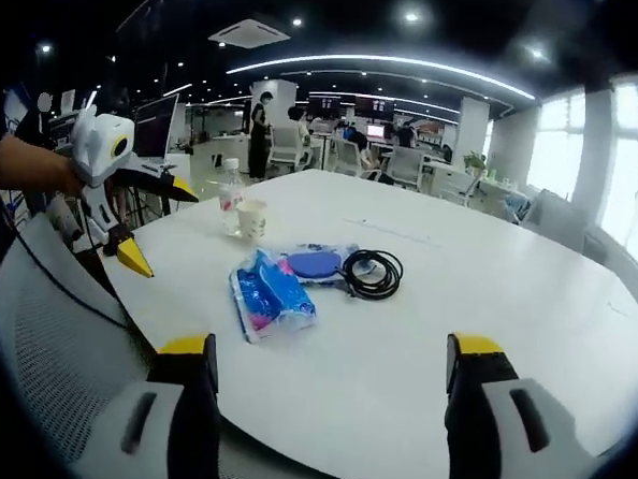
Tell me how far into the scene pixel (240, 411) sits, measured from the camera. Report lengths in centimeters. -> I'd say 17.6 cm.
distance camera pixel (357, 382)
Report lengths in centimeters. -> 22.3 cm.
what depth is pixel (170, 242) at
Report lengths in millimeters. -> I'd estimate 458 mm.
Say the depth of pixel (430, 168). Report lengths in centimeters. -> Approximately 280.0 cm.
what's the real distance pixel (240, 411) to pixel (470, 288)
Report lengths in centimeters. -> 46.2 cm
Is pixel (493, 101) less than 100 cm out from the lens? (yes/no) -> no
